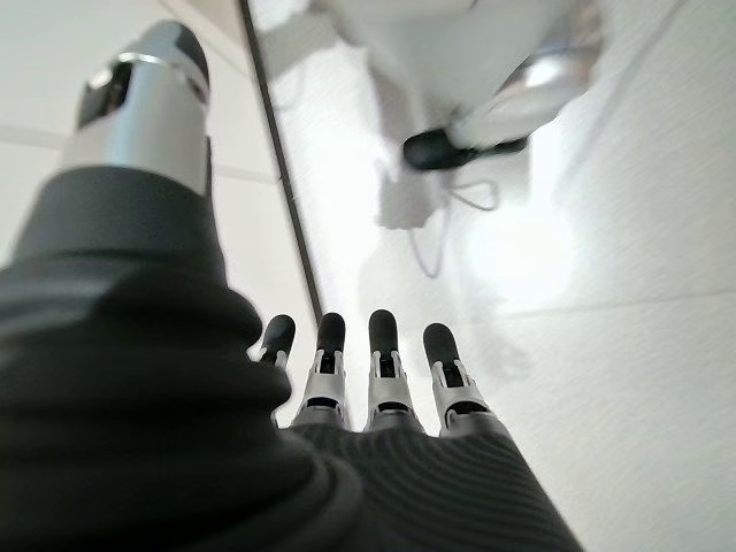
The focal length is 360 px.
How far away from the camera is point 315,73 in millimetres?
637

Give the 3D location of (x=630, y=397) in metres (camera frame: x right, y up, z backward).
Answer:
(0.406, -0.200, -0.530)

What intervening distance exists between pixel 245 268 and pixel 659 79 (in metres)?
0.61

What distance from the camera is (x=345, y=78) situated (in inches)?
24.50

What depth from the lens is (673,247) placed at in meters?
0.51

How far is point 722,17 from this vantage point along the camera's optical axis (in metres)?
0.47

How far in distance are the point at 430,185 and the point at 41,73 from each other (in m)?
0.48

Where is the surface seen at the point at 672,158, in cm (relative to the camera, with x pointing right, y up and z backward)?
(43.8, 13.1, -49.9)

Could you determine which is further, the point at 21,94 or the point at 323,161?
the point at 323,161

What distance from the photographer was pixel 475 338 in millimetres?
587

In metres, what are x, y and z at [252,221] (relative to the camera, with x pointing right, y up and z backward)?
(-0.132, 0.050, -0.526)

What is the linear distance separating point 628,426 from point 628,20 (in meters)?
0.56

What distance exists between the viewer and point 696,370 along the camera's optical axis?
0.51m

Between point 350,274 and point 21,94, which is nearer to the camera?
point 21,94

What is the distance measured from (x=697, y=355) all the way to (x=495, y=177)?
0.36 meters

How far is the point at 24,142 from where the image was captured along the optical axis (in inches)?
10.76

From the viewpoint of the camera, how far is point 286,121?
65.7cm

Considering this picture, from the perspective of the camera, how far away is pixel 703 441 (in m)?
0.51

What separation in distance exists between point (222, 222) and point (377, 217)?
0.27m

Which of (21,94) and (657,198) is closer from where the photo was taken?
(21,94)

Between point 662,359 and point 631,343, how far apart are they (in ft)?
0.14
